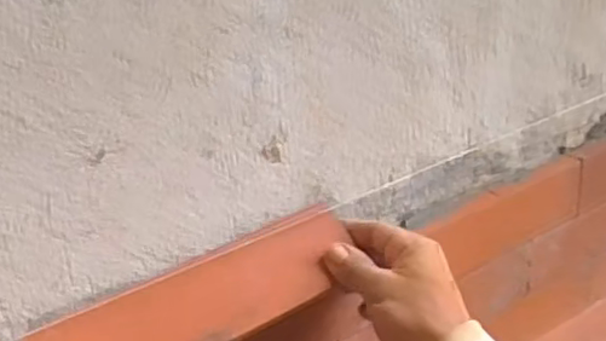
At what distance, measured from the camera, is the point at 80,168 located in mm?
446

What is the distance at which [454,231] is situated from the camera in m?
0.664

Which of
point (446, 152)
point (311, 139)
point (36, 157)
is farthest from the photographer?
point (446, 152)

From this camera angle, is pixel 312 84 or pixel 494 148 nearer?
pixel 312 84

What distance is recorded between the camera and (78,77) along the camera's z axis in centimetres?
42.9

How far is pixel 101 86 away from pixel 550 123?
0.446m

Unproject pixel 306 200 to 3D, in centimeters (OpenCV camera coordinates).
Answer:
(0.3, 2.3, 56.1)

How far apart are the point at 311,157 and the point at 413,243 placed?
10.3cm

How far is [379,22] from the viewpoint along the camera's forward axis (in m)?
0.555

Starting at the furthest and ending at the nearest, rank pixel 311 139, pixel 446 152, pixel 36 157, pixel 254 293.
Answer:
pixel 446 152 → pixel 311 139 → pixel 254 293 → pixel 36 157

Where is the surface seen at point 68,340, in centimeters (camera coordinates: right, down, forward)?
(-14.4, 10.5, 45.0)

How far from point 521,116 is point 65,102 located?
421 mm

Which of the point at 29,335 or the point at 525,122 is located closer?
the point at 29,335

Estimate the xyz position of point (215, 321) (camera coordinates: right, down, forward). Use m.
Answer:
(-0.057, 0.098, 0.480)

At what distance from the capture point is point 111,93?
44.5 centimetres

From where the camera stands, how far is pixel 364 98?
0.566 m

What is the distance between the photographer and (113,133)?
1.483ft

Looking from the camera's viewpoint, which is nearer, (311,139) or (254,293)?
(254,293)

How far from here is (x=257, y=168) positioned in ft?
1.731

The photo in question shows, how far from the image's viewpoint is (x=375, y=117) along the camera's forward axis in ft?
1.896

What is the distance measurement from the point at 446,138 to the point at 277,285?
219 mm

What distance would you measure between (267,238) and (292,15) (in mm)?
155

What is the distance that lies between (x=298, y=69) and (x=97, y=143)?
5.98 inches
